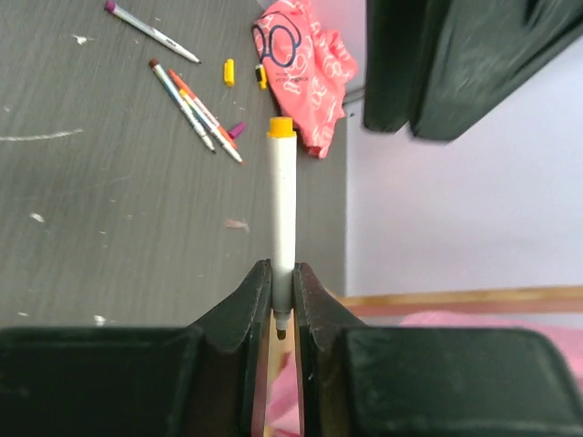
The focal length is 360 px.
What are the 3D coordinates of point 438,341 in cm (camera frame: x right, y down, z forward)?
(1.4, 1.1, 3.3)

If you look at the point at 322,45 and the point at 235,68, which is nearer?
the point at 235,68

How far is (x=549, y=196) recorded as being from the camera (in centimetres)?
63.2

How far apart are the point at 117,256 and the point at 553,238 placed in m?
0.68

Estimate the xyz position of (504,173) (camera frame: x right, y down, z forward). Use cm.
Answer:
(42.0, -9.5, 68.5)

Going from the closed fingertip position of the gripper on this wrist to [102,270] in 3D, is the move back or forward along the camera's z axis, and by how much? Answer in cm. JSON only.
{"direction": "forward", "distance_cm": 19.0}

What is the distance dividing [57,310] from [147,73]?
10.97 inches

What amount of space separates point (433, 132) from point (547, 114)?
0.76 metres

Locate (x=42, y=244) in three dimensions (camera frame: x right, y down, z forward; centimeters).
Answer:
(-20.8, 1.9, 30.1)

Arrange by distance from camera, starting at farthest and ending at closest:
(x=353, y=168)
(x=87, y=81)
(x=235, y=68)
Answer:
(x=353, y=168) → (x=235, y=68) → (x=87, y=81)

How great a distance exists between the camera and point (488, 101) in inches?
3.77

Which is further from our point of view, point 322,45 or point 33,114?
point 322,45

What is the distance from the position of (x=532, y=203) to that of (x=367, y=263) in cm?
32.6

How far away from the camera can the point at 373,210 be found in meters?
0.81

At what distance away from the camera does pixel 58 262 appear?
30.9cm

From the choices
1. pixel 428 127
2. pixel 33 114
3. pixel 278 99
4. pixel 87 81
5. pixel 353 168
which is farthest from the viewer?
pixel 353 168

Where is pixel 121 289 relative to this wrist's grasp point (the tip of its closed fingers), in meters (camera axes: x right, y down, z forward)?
(-0.161, 0.049, 0.203)

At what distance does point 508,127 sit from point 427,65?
0.76 meters

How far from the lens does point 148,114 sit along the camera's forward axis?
1.352 feet

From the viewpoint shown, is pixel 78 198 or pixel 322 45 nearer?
pixel 78 198

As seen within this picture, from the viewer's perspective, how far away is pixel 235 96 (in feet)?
1.81

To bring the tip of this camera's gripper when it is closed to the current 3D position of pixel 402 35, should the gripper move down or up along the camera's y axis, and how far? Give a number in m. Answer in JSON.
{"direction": "up", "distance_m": 0.072}

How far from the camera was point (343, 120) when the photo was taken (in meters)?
0.91

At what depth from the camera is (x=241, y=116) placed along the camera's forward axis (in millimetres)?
557

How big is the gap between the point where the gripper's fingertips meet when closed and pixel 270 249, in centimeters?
41.4

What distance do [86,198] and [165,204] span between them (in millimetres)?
90

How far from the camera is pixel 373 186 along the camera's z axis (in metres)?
0.83
